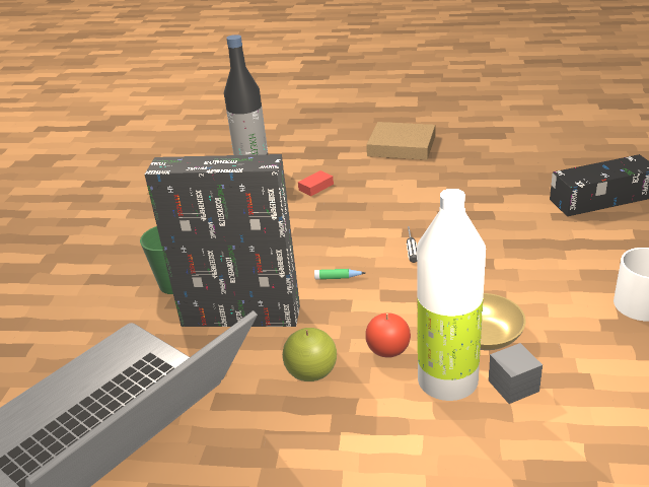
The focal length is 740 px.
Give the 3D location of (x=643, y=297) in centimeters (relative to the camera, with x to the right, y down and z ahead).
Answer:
(49.0, 8.3, 111.9)

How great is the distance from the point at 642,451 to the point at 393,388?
1.112ft

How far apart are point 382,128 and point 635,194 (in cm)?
58.3

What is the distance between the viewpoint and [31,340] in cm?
121.9

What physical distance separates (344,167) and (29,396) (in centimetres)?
82.1

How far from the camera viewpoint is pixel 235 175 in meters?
1.05

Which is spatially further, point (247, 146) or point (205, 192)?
point (247, 146)

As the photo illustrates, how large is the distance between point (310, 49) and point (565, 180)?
1143 mm

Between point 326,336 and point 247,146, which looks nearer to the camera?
point 326,336

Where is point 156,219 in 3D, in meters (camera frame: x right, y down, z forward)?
(-0.249, -0.036, 1.101)

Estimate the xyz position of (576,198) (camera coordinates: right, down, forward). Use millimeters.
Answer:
(478, -86, 1384)

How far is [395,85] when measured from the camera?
200.4 centimetres

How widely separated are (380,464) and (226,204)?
423mm

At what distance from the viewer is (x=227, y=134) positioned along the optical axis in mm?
1823

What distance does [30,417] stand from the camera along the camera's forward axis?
1.06 m

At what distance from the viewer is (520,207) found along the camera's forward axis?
4.736 feet

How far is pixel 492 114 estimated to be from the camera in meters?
1.81

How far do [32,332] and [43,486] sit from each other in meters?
0.49

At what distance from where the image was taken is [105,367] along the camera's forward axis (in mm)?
1132

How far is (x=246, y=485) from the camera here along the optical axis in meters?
0.94
